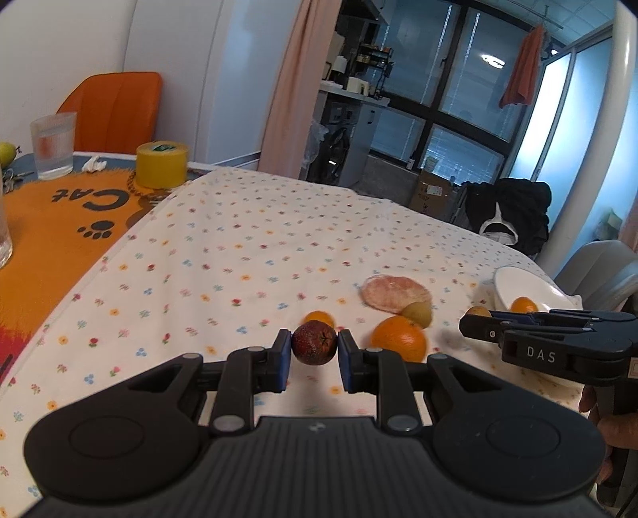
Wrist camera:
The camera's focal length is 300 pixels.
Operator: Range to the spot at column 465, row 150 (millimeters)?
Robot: 2363 millimeters
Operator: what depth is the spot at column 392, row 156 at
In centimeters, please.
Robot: 267.3 centimeters
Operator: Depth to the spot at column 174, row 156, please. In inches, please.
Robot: 13.8 inches
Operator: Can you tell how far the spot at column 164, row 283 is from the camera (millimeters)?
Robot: 214 millimeters
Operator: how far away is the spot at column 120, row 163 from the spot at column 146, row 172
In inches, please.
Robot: 4.7 inches
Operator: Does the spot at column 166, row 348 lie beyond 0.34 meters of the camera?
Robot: no
